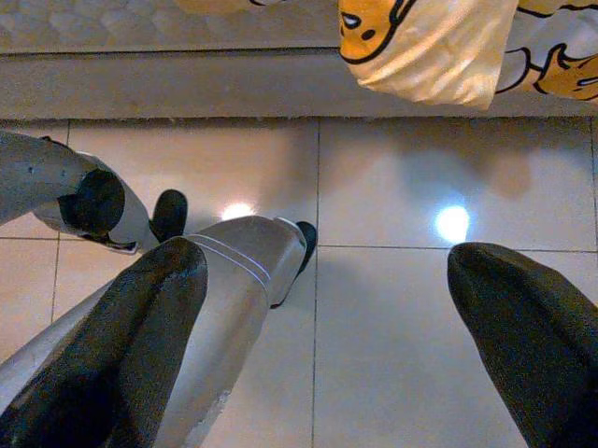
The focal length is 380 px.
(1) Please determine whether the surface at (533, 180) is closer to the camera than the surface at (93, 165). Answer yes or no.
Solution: No
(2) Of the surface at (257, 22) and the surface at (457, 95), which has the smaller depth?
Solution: The surface at (457, 95)
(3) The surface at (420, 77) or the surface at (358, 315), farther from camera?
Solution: The surface at (358, 315)
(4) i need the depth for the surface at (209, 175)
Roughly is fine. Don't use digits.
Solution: Twenty-nine inches
